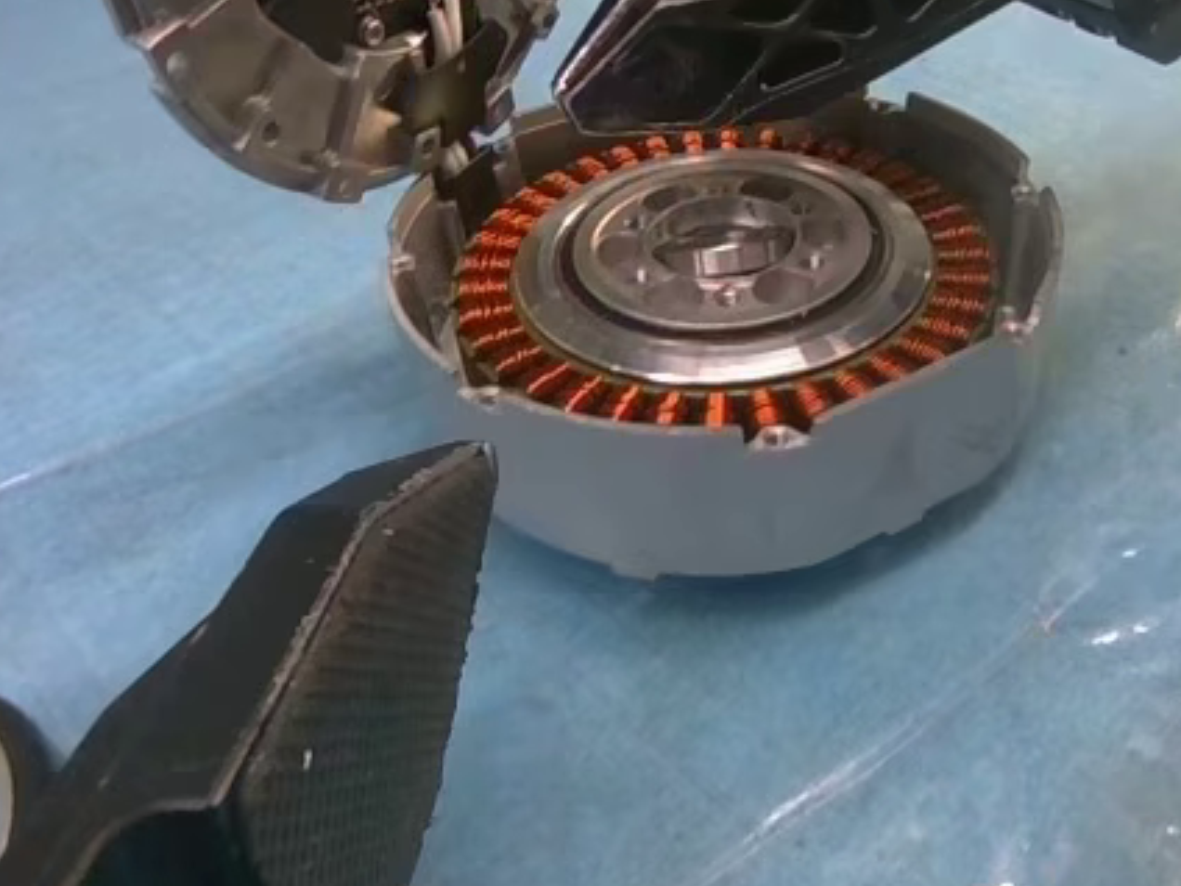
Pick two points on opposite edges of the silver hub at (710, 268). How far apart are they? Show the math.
Real size ~ 5.9 cm
Edges: (516, 268), (928, 268)
Size in pixels = 928 - 516 = 412 px
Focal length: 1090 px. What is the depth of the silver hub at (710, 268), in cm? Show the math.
Distance = focal length * real size / size in pixels = 1090 * 5.9 / 412 = 15.6 cm
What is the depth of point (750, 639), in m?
0.142
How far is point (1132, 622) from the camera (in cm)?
14.3
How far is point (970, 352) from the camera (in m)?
0.132
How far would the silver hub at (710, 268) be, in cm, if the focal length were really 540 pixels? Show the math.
Distance = focal length * real size / size in pixels = 540 * 5.9 / 412 = 7.7 cm
